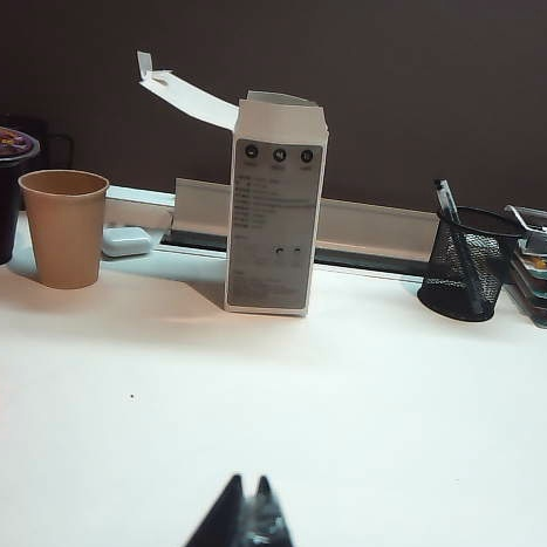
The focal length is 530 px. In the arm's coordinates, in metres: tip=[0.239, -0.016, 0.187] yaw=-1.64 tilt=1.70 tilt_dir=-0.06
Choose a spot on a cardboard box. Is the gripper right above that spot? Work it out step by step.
Cardboard box: pixel (277, 218)
Where the gripper would land: below the image
Gap right in the image ≈ -0.007 m
Gap up in the image ≈ 0.372 m
Image right, in the arm's axes = (cos(yaw), sin(yaw)) = (cos(-1.64), sin(-1.64)) = (-0.069, -0.998)
Image up, in the arm's axes = (-sin(yaw), cos(yaw)) = (0.998, -0.069)
Move = gap right × image right + gap up × image up = -0.007 × (-0.069, -0.998) + 0.372 × (0.998, -0.069) = (0.372, -0.019) m
Target = tip + move = (0.239, -0.016) + (0.372, -0.019) = (0.611, -0.035) m
Distance to move = √(0.372² + (-0.019)²) = 0.372 m
Lined up (within 0.02 m)? 0.372 ≥ 0.02, so no
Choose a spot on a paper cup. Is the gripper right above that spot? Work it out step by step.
Paper cup: pixel (63, 226)
Where the gripper would land: below the image
Gap right in the image ≈ -0.187 m
Gap up in the image ≈ 0.368 m
Image right, in the arm's axes = (cos(yaw), sin(yaw)) = (cos(-1.64), sin(-1.64)) = (-0.069, -0.998)
Image up, in the arm's axes = (-sin(yaw), cos(yaw)) = (0.998, -0.069)
Move = gap right × image right + gap up × image up = -0.187 × (-0.069, -0.998) + 0.368 × (0.998, -0.069) = (0.380, 0.161) m
Target = tip + move = (0.239, -0.016) + (0.380, 0.161) = (0.619, 0.145) m
Distance to move = √(0.380² + 0.161²) = 0.413 m
Lined up (within 0.02 m)? 0.413 ≥ 0.02, so no
